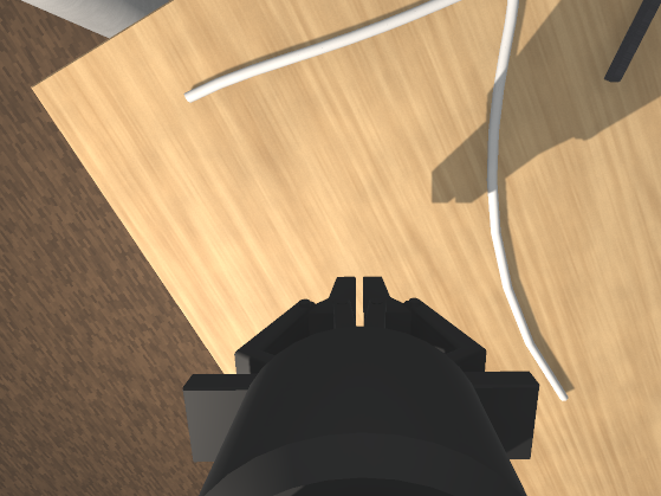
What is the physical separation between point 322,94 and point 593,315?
226 mm

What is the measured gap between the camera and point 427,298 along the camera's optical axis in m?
0.21

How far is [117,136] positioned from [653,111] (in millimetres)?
314

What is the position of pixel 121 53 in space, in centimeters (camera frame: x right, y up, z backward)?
(-11.7, 11.1, -18.1)

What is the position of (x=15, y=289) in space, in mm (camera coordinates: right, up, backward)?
(-1166, -140, -1319)

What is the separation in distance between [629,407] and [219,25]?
0.37 metres

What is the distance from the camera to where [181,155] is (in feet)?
0.64

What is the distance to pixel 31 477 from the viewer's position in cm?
162.0

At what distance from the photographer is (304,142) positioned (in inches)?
7.28

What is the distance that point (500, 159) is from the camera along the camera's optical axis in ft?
0.57

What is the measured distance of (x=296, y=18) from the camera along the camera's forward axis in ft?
0.54

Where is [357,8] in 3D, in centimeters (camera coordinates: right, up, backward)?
(1.6, 13.1, -15.9)

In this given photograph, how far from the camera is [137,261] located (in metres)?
1.23

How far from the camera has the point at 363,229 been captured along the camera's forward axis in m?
0.20

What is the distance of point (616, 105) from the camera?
6.25 inches
